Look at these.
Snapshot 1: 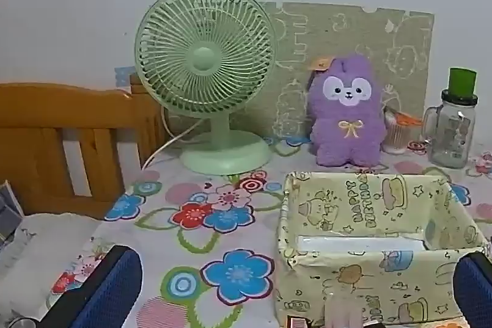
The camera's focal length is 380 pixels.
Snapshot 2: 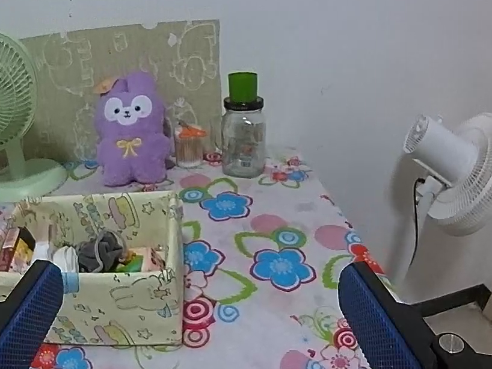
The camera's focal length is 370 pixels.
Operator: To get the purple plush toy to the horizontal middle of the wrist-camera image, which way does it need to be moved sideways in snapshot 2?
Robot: right
